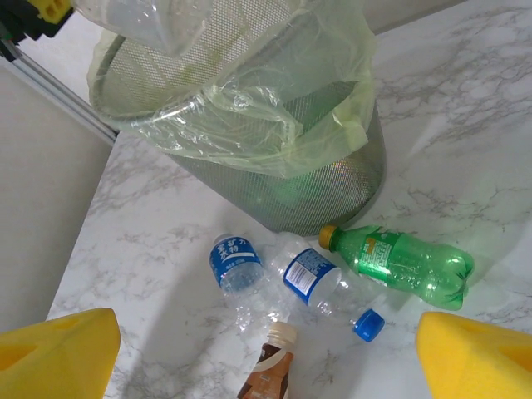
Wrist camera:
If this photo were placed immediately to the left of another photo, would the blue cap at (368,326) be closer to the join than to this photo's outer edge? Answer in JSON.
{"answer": "yes"}
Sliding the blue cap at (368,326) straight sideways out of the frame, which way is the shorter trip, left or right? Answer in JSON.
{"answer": "right"}
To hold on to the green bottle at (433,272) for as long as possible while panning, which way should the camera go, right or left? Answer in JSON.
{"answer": "right"}
